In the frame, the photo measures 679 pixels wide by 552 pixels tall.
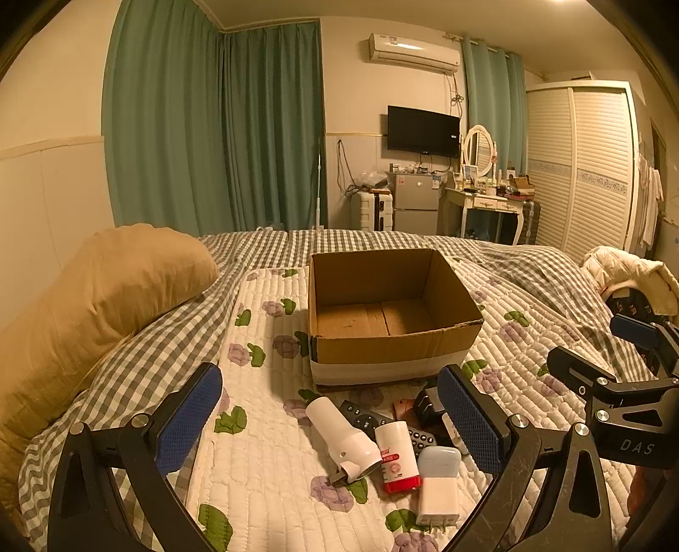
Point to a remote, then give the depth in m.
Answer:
[369, 418], 0.274 m

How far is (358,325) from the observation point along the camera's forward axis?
17.15 inches

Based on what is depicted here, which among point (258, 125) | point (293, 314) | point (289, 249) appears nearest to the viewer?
point (293, 314)

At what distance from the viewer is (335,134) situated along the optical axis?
204.5 centimetres

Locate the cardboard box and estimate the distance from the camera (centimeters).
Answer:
(382, 340), 27.2 centimeters

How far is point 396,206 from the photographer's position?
77.70 inches

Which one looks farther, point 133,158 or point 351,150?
point 351,150

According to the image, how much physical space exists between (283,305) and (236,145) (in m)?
2.242

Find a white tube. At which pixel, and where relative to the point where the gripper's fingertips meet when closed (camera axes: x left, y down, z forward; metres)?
(344, 437), offset (-0.015, 0.108, 0.096)

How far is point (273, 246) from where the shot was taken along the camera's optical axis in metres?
0.684

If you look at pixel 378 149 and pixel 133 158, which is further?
pixel 378 149

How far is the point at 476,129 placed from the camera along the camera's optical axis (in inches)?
73.68

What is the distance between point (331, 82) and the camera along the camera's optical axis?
1813mm

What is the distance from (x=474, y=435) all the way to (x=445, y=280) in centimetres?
36.0

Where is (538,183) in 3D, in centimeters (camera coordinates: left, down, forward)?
(-216.6, -111.7, 188.5)

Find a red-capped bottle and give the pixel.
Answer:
(398, 459)

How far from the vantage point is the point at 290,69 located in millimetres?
1761

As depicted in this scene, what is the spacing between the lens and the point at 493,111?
1.778 m

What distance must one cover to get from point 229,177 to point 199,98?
2.813ft

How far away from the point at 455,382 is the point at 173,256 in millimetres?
334

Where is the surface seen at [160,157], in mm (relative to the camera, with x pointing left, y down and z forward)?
(932, -736, 1083)
